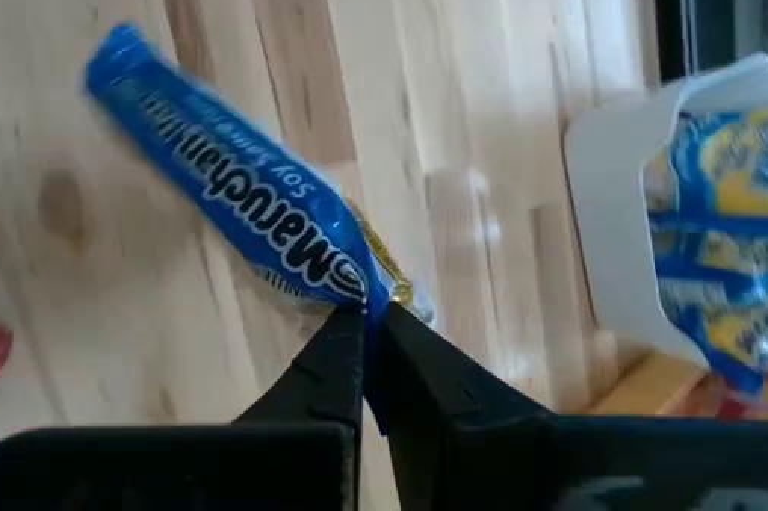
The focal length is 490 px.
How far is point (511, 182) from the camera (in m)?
0.344
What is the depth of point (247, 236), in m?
0.105
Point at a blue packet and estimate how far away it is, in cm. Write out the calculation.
Pixel: (229, 188)
Opposite edges: (205, 214), (277, 144)
Apparent size = √((277 − 205)² + (214 − 144)²) = 100 px
Physical size ≈ 2.4 cm
Depth = focal length × physical size / apparent size = 490 × 2.4 / 100 = 11.8 cm
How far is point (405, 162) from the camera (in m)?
0.299
